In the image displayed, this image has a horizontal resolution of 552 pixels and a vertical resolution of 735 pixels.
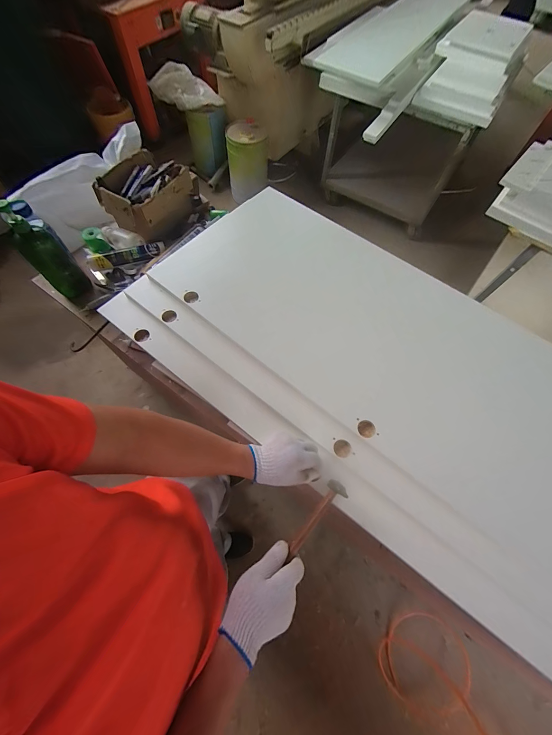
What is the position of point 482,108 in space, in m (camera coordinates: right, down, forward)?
(1.106, -1.390, 1.519)

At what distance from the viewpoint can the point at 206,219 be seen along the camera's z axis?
1016mm

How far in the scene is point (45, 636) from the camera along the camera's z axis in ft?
0.642

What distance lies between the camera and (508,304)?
5.881 feet

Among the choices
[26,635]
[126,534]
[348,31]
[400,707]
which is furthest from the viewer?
[348,31]

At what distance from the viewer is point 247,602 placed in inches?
15.60

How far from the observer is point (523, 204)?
1.123m

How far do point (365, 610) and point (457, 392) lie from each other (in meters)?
1.085

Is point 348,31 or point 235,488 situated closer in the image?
point 235,488

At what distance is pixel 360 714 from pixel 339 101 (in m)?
3.162

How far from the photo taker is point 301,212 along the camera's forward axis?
83.4 cm

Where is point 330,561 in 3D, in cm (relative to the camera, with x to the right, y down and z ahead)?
(24.8, 89.0, 129.8)

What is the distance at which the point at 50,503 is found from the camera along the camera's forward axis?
242 mm

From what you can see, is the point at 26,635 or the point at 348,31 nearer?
the point at 26,635

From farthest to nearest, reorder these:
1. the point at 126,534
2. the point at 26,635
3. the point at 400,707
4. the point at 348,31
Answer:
1. the point at 348,31
2. the point at 400,707
3. the point at 126,534
4. the point at 26,635

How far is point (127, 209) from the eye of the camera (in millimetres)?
855

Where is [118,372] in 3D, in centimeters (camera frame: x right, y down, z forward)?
(-93.9, 3.2, 169.1)

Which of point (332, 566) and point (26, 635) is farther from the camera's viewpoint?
point (332, 566)

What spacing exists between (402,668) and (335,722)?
0.336 m

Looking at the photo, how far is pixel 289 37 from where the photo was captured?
1.617 metres

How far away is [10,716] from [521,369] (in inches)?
37.43

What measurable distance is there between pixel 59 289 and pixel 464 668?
2.021 metres

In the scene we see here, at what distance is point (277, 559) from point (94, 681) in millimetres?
282
